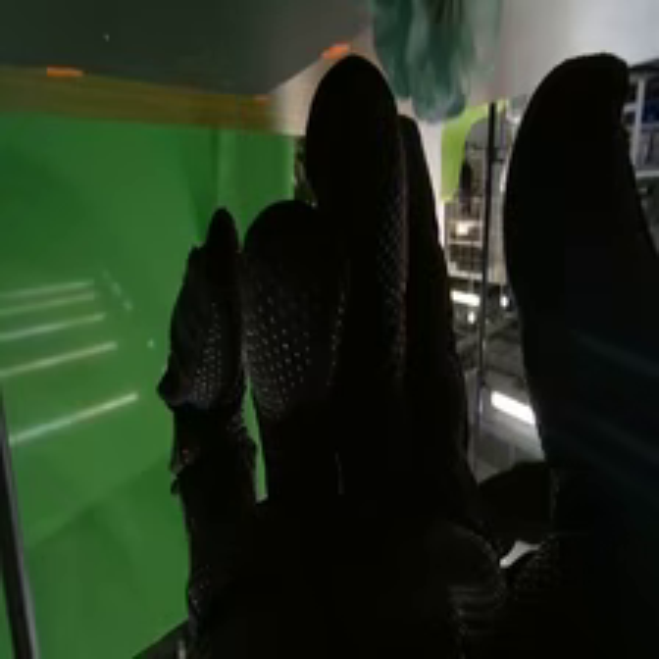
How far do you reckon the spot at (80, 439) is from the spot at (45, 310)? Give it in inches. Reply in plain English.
As the crow flies, the spot at (80, 439) to the spot at (45, 310) is 10.4in.

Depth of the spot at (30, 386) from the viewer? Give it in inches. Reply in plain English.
Relative to the camera, the spot at (30, 386) sits at a depth of 39.6in.

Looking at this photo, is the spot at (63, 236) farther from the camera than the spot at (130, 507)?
No.

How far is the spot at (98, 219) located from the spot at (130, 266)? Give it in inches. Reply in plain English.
The Euclidean distance from the spot at (98, 219) to the spot at (130, 266) measures 4.8in.

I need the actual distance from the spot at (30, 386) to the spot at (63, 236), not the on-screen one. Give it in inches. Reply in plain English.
The spot at (30, 386) and the spot at (63, 236) sit about 10.8in from each other.

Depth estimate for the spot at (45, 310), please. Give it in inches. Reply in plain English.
From the look of it, the spot at (45, 310) is 39.5in from the camera.

